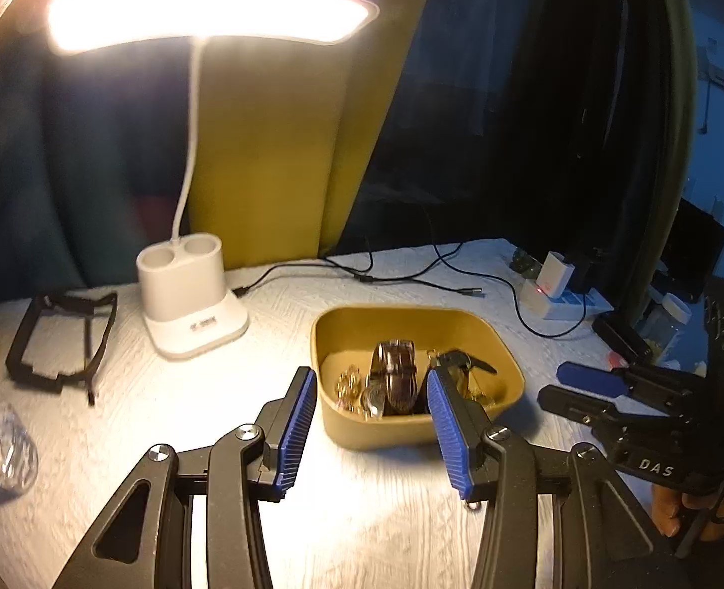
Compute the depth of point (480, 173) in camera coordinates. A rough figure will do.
57 centimetres.
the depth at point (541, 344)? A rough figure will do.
35 centimetres.
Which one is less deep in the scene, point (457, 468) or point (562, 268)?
Point (457, 468).
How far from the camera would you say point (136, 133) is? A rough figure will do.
22 centimetres.
